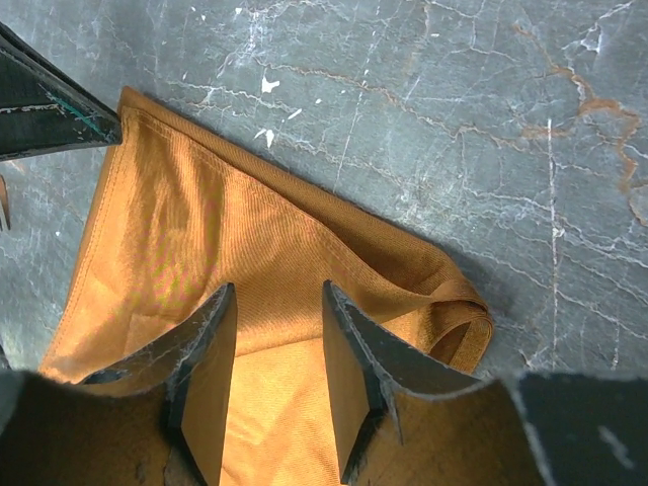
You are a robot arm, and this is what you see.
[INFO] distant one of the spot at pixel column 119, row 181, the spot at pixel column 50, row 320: the spot at pixel column 50, row 320
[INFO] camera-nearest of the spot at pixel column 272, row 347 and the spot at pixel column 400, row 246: the spot at pixel column 400, row 246
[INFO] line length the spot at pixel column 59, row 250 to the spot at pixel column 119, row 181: 0.110 m
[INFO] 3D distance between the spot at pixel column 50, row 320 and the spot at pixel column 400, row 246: 0.310 m
